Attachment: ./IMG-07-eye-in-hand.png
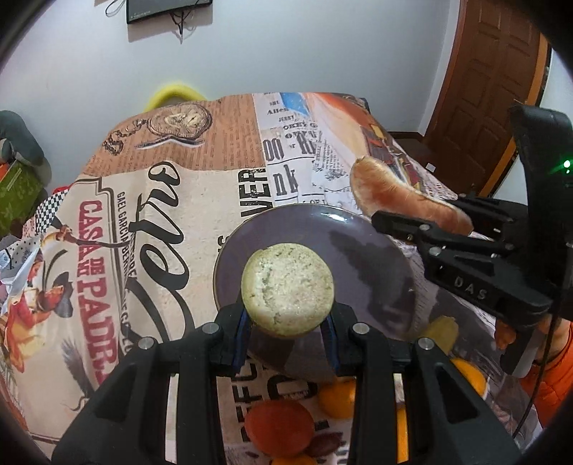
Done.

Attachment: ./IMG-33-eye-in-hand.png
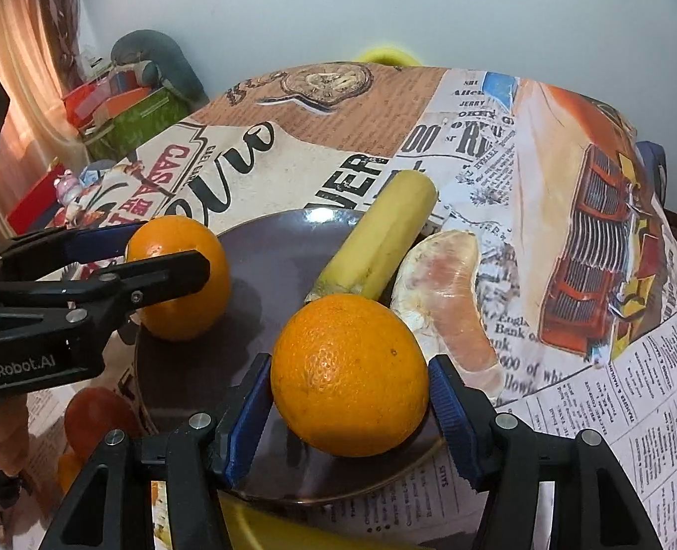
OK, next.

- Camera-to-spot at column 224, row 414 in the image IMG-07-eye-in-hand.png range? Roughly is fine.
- 0.12m
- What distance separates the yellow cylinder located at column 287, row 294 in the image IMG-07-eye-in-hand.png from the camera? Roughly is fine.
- 0.09m
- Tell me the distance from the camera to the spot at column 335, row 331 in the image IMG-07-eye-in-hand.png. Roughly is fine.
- 0.08m
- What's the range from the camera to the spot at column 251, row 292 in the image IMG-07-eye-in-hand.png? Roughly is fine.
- 0.09m
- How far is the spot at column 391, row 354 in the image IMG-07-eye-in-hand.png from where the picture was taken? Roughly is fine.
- 0.06m
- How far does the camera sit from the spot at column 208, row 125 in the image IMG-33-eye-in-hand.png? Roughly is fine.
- 0.37m
